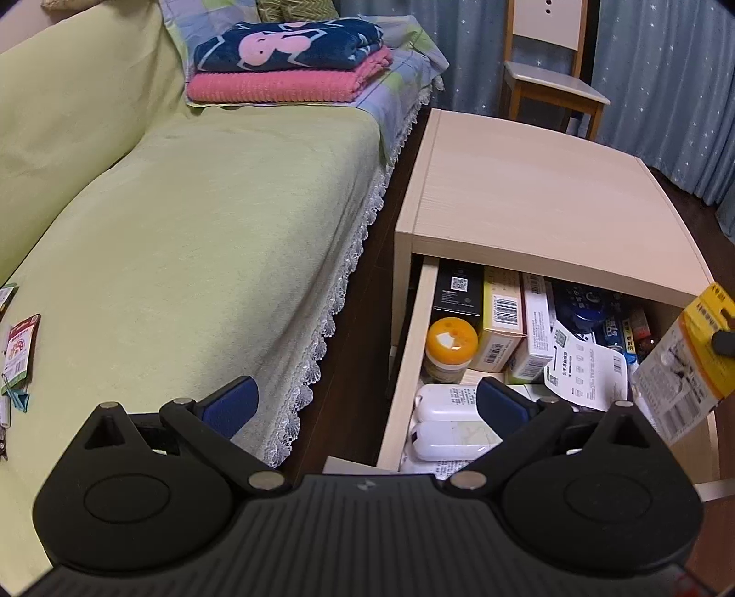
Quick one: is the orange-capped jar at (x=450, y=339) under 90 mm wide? yep
